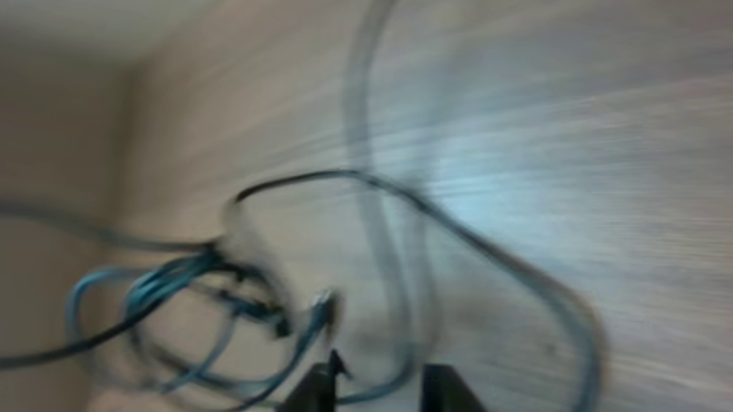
Is it more than 100 cm from the camera to the surface at x=129, y=192? no
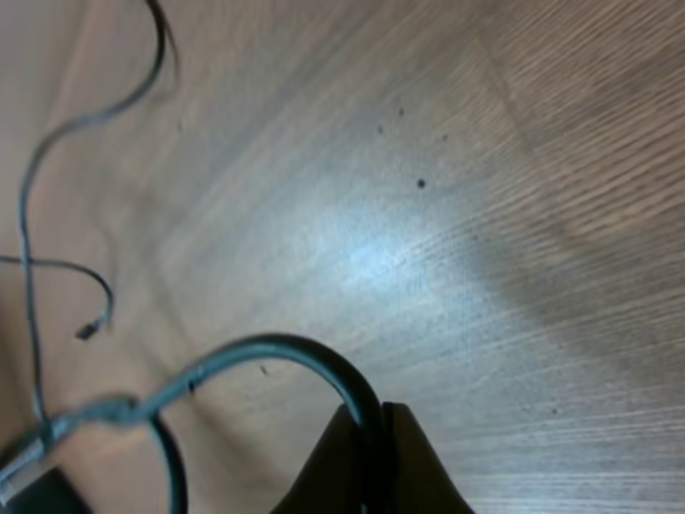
Is it more than 110 cm from the camera to the surface at x=36, y=273? no
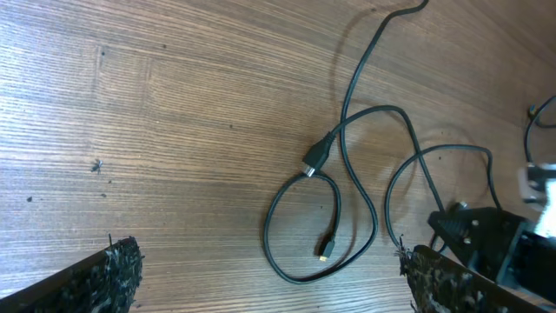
Is it more than 40 cm from the camera to the surface at x=149, y=73? no
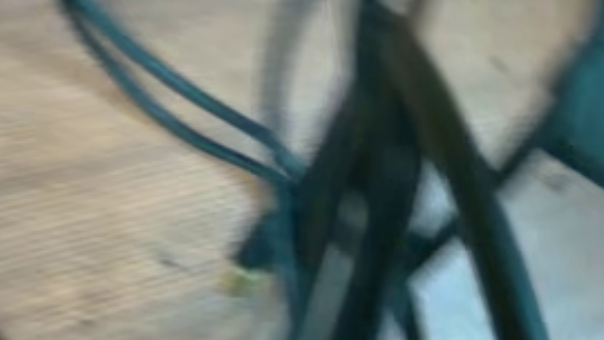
Is it more than 80 cm from the camera to the surface at x=455, y=314? no
